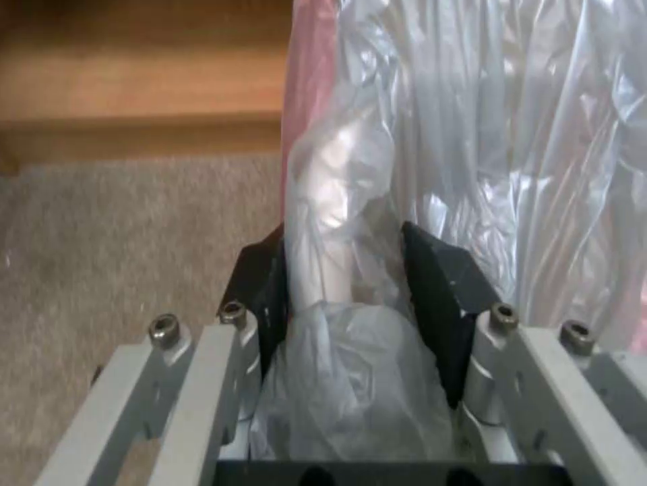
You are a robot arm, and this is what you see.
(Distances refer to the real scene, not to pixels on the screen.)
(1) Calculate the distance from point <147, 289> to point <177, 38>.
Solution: About 9.2 inches, straight-line.
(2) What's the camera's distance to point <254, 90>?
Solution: About 15.1 inches from the camera.
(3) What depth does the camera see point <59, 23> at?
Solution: That's 15.7 inches.
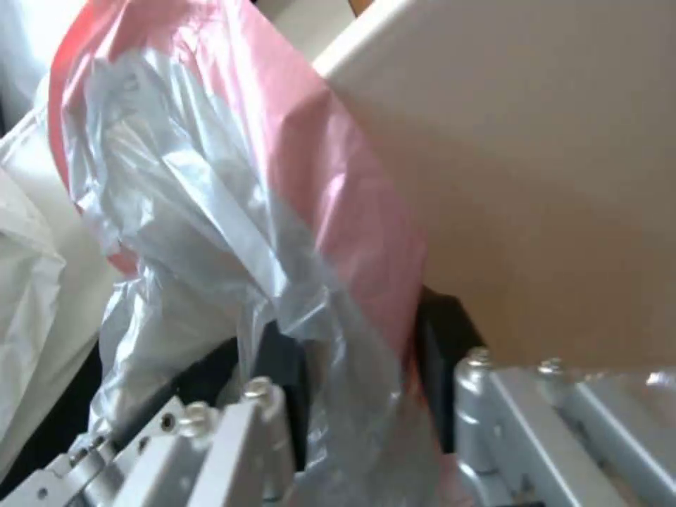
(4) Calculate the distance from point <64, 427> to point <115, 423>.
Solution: About 15.9 inches, straight-line.
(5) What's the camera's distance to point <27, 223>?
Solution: About 14.8 inches from the camera.
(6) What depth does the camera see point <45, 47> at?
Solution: That's 21.1 inches.
